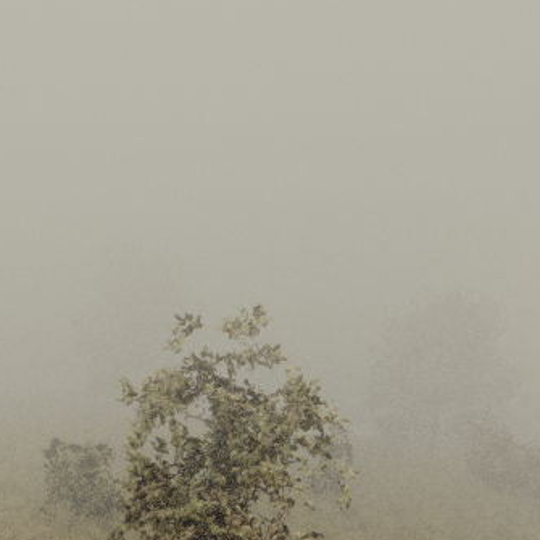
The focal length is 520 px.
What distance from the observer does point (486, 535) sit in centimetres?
1953

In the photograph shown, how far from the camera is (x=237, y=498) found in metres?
9.35

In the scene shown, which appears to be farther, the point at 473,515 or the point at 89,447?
the point at 473,515

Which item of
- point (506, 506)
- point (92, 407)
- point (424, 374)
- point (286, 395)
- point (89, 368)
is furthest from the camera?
point (89, 368)

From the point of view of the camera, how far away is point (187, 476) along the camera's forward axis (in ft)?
27.7

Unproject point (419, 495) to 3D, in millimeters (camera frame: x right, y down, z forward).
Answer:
(7492, 11610, 25701)

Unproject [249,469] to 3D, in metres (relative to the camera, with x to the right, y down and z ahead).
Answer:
(-0.33, 3.09, 7.50)

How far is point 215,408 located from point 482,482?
1240 inches

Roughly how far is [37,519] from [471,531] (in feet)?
54.0

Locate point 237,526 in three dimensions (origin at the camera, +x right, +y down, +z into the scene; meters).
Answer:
(-0.56, 4.49, 8.37)

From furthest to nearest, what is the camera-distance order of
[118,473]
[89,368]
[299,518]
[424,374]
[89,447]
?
[89,368]
[424,374]
[118,473]
[299,518]
[89,447]

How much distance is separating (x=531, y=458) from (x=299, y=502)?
54.0ft

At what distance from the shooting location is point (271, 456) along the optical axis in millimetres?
9388

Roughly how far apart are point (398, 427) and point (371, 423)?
102ft

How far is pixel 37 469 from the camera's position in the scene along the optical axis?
2201 cm

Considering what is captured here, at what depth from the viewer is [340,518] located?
2018 centimetres

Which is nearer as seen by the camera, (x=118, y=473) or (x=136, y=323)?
(x=118, y=473)

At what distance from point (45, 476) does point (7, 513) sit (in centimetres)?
167

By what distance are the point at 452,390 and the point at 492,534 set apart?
1070 inches

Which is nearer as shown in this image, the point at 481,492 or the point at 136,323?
the point at 481,492

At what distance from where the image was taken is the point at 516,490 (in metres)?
31.5
